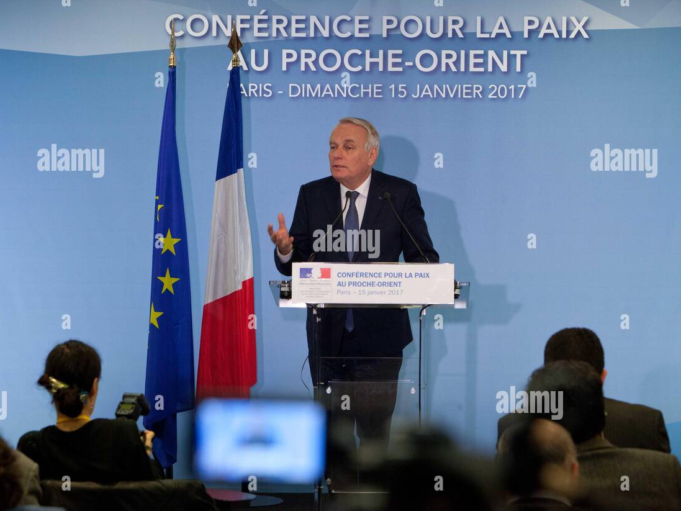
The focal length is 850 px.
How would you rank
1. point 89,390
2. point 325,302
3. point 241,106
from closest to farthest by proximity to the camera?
point 89,390, point 325,302, point 241,106

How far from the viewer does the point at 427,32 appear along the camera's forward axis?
5.93 meters

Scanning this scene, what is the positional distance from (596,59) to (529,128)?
0.66 meters

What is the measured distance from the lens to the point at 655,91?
5901 millimetres

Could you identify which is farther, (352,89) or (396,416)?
(352,89)

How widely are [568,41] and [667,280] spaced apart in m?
1.79

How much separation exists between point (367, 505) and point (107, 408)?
9.04 ft

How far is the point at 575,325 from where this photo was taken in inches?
230

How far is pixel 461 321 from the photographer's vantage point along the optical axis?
19.4ft

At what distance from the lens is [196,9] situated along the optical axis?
602 cm

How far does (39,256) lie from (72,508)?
3.20m

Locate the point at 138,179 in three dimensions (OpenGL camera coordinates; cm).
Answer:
(-141, 53, -597)

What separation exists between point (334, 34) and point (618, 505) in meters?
3.95

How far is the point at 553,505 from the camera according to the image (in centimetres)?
273

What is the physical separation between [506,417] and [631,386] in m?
2.66

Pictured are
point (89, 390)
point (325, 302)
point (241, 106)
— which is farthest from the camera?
point (241, 106)

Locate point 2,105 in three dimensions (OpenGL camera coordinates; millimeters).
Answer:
(-2367, 1053, -6009)

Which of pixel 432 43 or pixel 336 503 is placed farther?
pixel 432 43

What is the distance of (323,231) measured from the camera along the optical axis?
5.32 metres

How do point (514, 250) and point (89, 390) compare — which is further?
point (514, 250)

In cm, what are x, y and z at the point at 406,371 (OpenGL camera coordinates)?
(31, -55, -399)

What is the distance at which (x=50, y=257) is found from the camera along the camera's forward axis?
5.94 meters

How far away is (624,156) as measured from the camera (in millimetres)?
5894
